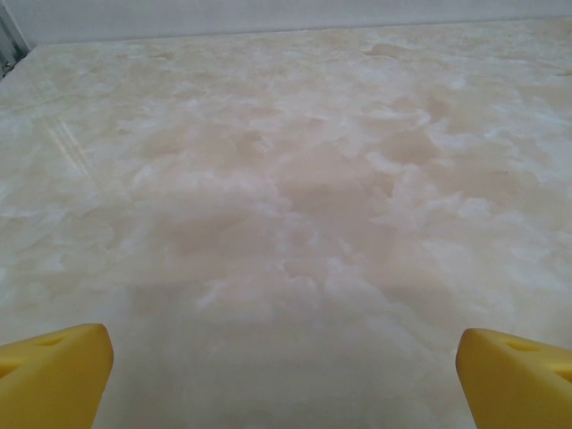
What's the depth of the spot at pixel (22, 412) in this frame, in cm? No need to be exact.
6
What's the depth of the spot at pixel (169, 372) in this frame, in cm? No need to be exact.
15
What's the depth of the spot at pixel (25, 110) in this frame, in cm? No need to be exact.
29
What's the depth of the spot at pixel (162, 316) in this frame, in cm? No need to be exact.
17
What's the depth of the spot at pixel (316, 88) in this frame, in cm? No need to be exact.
29
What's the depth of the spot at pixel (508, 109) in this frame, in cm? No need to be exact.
26
